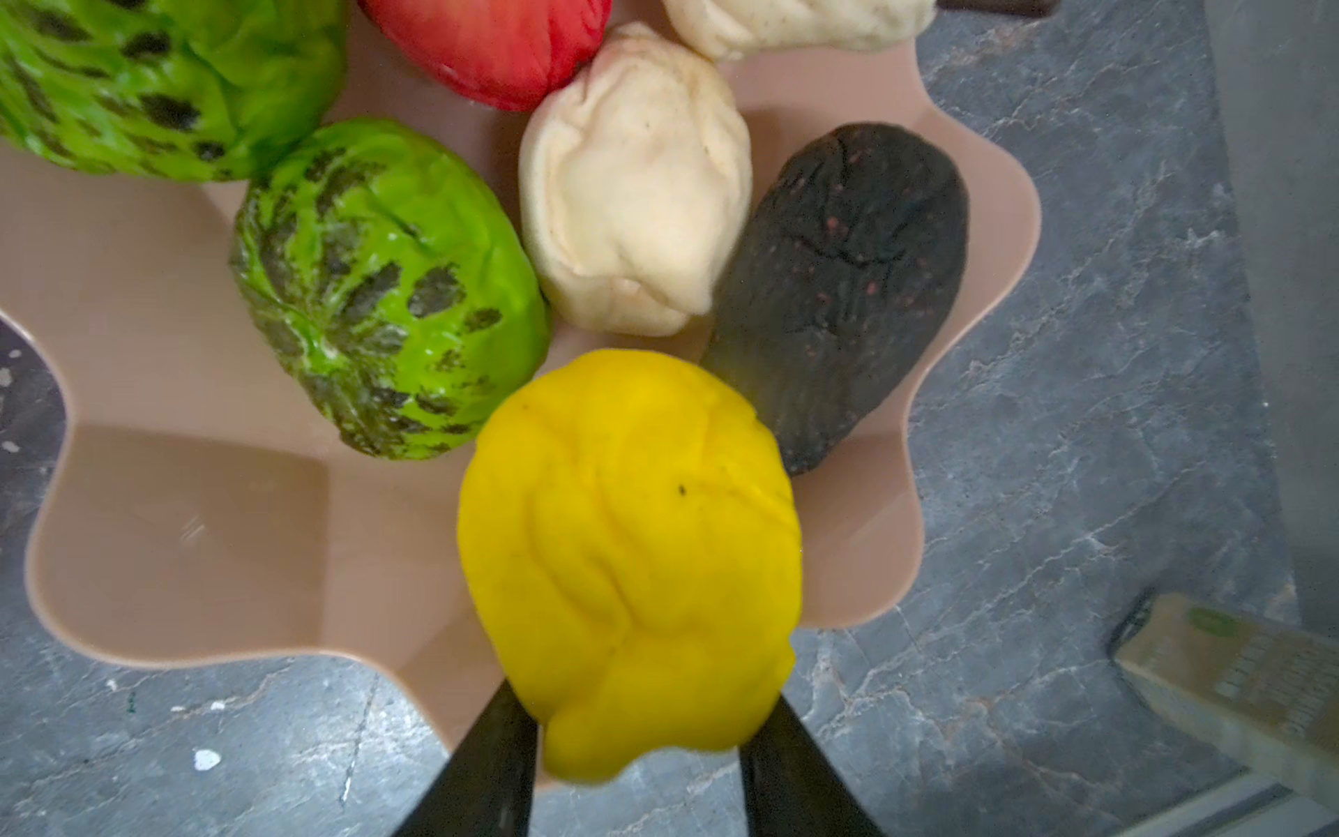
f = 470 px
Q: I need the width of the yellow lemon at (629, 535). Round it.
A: 5 cm
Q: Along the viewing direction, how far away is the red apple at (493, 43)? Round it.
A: 11 cm
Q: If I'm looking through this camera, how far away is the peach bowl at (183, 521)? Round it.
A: 11 cm
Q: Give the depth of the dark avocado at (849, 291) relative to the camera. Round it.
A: 10 cm
